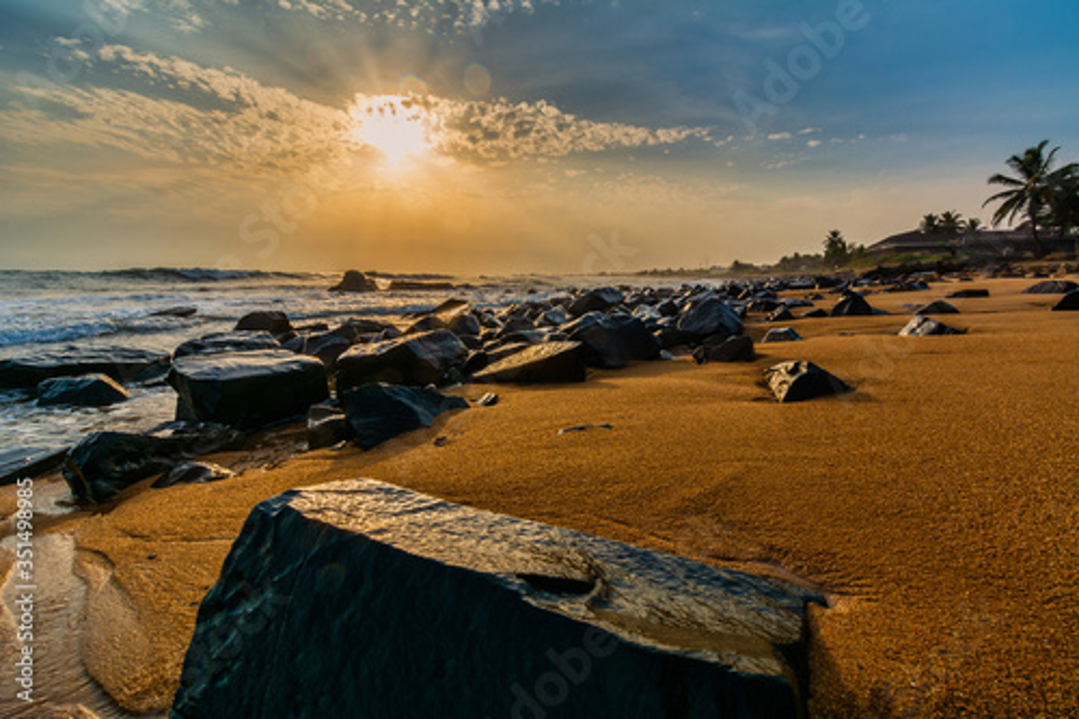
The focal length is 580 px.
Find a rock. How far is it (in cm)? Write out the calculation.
Location: (137, 456)
Endpoints: (65, 478), (231, 430)
Apparent size = sqrt((231 - 65)^2 + (478 - 430)^2) = 173 px
True size ≈ 82.2 cm
Distance from the camera = focal length * true size / apparent size = 580 * 82.2 / 173 = 275.6 cm
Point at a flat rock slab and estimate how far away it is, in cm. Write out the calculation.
Location: (538, 365)
Endpoints: (473, 376), (583, 359)
Apparent size = sqrt((583 - 473)^2 + (376 - 359)^2) = 111 px
True size ≈ 77.9 cm
Distance from the camera = focal length * true size / apparent size = 580 * 77.9 / 111 = 407.0 cm
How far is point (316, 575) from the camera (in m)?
1.427
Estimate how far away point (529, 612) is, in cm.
126.8
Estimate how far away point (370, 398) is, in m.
3.128
